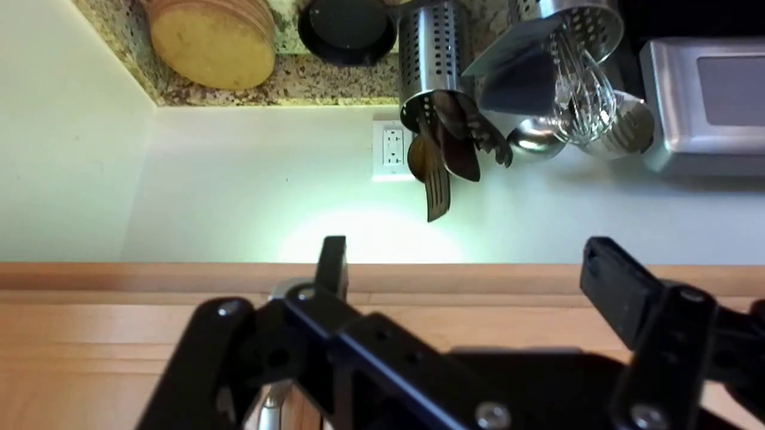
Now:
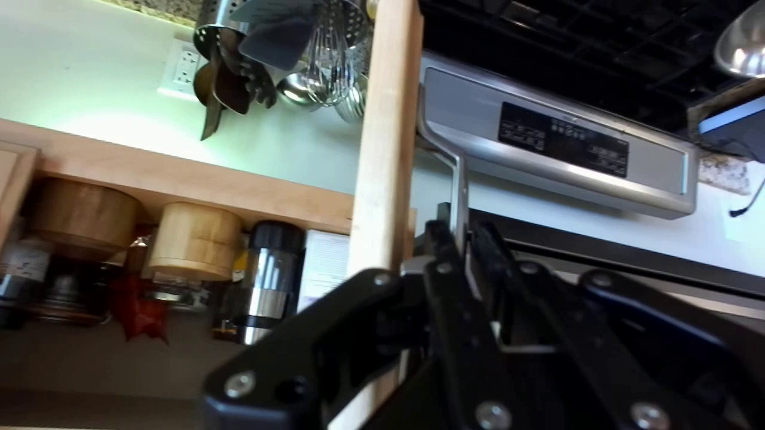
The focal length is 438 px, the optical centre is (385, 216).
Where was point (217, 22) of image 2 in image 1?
[424, 89]
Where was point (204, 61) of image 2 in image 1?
[411, 134]
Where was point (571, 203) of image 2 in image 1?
out of view
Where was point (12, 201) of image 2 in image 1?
hidden
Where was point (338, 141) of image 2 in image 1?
[579, 183]
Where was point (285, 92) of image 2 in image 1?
[521, 143]
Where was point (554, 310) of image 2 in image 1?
on the gripper
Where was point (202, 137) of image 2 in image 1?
[429, 218]
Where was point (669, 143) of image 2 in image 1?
out of view
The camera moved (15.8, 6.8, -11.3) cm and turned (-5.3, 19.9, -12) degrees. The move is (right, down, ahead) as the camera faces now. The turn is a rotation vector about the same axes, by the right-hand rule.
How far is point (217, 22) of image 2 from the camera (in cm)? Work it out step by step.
Same point in image 1: (424, 89)
Lens distortion: small
With the camera's turn undone = (424, 89) rotated by (5.3, -19.9, 12) degrees = (301, 36)
Disparity in x = 301 − 217 = 84 px
Pixels from centre = 301 − 385 = -84 px
Depth = (focal length × move right − pixels from centre × move ahead) / disparity = (438 × 15.8 − (-84) × (-11.3)) / 84 = (6920.4 − 949.2) / 84 = 5971.2 / 84 = 71.1 cm
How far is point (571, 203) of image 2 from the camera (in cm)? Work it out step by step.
Same point in image 1: out of view, so can't triangulate
Depth by eye ≈ 103.2 cm
